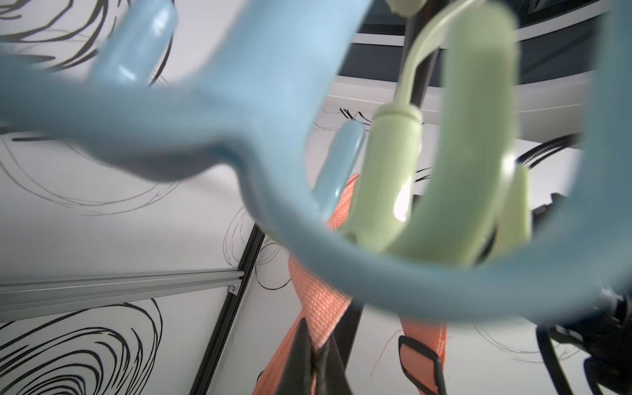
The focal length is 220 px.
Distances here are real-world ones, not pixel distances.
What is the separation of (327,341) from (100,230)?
0.355 metres

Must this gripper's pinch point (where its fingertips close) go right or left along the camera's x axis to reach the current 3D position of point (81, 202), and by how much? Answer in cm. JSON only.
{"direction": "left", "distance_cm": 27.7}

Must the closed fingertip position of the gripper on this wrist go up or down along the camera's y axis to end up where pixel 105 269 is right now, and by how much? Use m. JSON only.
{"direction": "down", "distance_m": 0.040}

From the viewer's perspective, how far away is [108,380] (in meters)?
0.357

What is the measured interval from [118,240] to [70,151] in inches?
4.94

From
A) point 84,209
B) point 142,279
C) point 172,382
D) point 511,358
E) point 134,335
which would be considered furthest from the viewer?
point 172,382

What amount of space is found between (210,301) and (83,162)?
388mm

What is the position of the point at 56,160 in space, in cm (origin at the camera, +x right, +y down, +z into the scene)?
(-27.3, -4.0, 23.3)

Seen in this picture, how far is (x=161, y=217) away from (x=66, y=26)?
0.772 ft

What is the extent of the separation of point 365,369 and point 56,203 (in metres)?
0.582

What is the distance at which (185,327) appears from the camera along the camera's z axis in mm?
482

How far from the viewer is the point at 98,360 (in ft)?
1.099

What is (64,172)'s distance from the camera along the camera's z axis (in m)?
0.241

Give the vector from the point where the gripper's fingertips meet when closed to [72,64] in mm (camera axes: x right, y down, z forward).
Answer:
(-245, -180, 128)

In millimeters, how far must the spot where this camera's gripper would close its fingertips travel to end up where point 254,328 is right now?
570

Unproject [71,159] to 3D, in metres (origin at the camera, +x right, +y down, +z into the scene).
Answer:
(-0.268, -0.042, 0.243)

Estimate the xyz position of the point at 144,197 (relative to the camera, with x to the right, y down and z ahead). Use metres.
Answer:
(-0.251, -0.004, 0.325)

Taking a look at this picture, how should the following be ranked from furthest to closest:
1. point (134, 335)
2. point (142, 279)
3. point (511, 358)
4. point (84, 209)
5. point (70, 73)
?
1. point (511, 358)
2. point (134, 335)
3. point (142, 279)
4. point (84, 209)
5. point (70, 73)

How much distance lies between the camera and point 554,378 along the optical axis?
14.2cm

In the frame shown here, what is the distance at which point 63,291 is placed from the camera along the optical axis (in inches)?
9.68

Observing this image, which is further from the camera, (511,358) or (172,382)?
(172,382)

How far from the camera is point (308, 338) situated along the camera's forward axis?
7.8 cm

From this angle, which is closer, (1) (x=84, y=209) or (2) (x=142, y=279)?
(1) (x=84, y=209)

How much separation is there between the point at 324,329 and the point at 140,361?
1.677 feet

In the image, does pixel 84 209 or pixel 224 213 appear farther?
pixel 224 213

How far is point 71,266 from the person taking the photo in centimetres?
27.1

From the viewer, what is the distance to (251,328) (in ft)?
1.898
